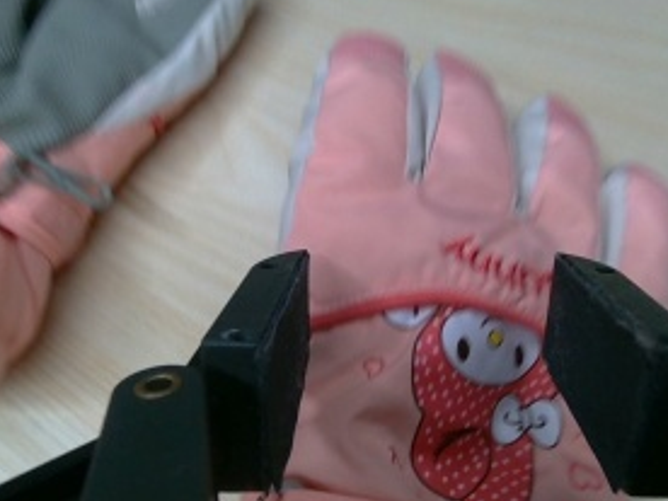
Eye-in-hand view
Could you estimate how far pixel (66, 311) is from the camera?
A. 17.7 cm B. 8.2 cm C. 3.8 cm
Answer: A
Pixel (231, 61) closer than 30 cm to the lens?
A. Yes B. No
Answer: A
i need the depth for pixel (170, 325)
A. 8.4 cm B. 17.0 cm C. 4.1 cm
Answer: B
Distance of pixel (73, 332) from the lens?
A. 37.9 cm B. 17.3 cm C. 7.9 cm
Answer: B
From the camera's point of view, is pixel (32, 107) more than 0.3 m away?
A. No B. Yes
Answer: A
